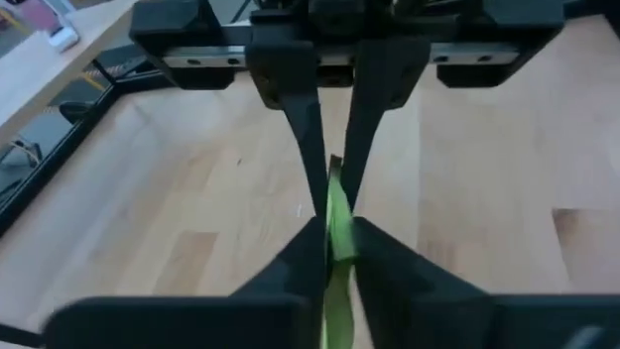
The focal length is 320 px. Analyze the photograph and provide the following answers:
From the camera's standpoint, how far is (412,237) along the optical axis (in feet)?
0.828

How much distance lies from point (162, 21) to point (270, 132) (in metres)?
0.262

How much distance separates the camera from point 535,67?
326mm

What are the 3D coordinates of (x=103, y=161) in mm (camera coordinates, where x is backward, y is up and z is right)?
(-477, 20, -309)

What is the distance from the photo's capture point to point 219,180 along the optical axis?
1.204ft

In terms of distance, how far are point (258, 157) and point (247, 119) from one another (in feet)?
0.266

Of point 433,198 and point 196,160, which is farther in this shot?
point 196,160

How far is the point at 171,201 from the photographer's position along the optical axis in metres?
0.370

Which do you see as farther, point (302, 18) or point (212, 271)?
point (212, 271)

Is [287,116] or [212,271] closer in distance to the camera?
[287,116]

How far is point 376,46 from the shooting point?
129 millimetres

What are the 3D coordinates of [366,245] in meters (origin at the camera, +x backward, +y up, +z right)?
(-0.084, -0.019, 0.015)

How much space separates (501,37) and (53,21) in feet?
1.477

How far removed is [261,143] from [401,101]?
0.247 m

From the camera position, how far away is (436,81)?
35.9 centimetres

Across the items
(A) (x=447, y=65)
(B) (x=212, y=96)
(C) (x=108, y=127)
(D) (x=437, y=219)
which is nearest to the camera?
(A) (x=447, y=65)

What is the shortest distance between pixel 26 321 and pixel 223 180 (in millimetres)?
240

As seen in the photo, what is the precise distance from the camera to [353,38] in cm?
14.5

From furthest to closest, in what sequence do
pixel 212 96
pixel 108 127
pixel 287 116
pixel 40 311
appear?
1. pixel 108 127
2. pixel 212 96
3. pixel 40 311
4. pixel 287 116

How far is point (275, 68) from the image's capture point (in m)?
0.135

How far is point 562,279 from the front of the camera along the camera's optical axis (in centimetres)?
20.3

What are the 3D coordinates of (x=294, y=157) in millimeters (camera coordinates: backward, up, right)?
(-353, 19, -17)

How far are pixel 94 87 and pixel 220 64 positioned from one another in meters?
0.538
